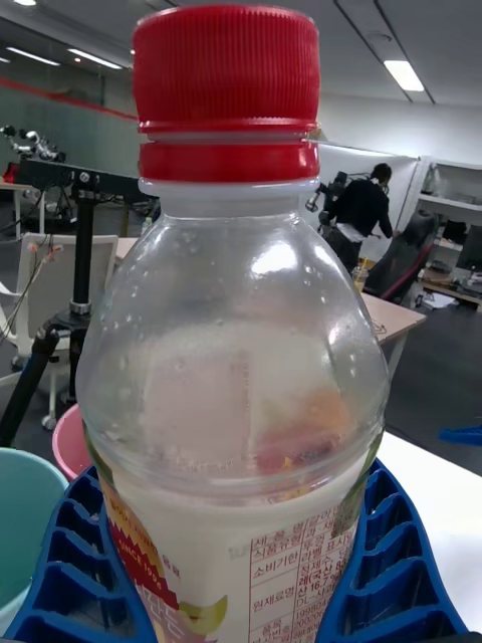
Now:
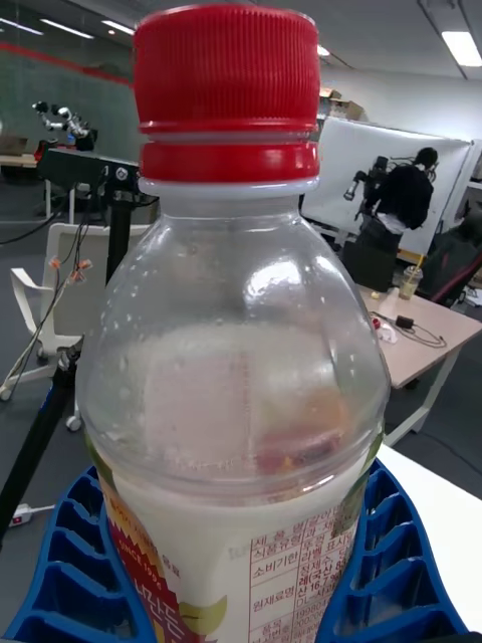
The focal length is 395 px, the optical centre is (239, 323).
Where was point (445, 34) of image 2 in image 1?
[387, 63]
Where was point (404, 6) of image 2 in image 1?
[348, 38]
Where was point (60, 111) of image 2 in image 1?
[28, 134]
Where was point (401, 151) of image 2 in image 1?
[357, 167]
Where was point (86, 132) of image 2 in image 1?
[55, 154]
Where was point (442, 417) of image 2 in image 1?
[398, 406]
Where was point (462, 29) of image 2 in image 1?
[401, 59]
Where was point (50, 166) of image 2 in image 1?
[28, 172]
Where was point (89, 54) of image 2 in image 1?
[56, 81]
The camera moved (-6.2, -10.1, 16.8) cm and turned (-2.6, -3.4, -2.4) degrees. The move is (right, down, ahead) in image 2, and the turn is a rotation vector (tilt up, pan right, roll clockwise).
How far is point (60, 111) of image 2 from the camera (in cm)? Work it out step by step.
Same point in image 1: (28, 134)
Lens distortion: small
With the camera's turn undone = (28, 134) rotated by (2.6, 3.4, 2.4) degrees = (61, 109)
Disparity in y = 109 - 111 = -2 px, too small to triangulate
Depth by eye ≈ 469.6 cm
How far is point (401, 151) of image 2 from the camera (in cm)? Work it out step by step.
Same point in image 1: (357, 167)
Lens distortion: small
With the camera's turn undone = (357, 167) rotated by (2.6, 3.4, 2.4) degrees = (393, 148)
Disparity in x = 393 - 401 = -8 px, too small to triangulate
Depth by eye ≈ 556.2 cm
